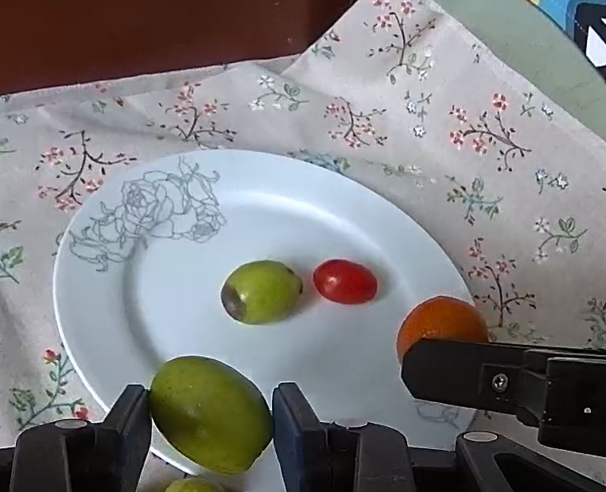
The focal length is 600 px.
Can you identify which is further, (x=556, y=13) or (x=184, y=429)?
(x=556, y=13)

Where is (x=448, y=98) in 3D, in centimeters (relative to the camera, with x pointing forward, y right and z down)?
(39.5, 10.3, -10.1)

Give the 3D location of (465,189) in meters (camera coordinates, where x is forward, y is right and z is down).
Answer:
(0.396, 0.112, -0.038)

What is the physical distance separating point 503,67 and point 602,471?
9.68 inches

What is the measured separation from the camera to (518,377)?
14.2 centimetres

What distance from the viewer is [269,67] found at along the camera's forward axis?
42.1 cm

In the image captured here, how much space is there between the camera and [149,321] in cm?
24.6

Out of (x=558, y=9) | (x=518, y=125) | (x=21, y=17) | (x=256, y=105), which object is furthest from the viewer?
(x=256, y=105)

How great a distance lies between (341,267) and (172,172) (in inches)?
4.08

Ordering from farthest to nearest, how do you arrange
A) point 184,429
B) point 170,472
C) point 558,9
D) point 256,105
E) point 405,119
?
point 405,119 → point 256,105 → point 558,9 → point 170,472 → point 184,429

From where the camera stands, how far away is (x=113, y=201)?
0.914ft

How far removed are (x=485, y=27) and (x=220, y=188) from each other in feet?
0.714

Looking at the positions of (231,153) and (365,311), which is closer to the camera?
(365,311)

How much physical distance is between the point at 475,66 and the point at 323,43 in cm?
11.6

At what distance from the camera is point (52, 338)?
0.759 feet

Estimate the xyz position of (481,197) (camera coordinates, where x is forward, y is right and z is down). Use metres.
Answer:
(0.393, 0.123, -0.033)

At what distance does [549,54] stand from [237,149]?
0.210 meters

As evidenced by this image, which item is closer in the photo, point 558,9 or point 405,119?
point 558,9

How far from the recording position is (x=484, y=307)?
33.0cm

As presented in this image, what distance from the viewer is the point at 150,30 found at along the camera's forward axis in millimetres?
348

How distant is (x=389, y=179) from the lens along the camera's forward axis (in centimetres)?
37.5

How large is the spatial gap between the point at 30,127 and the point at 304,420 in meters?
0.258

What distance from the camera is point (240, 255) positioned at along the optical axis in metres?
0.293
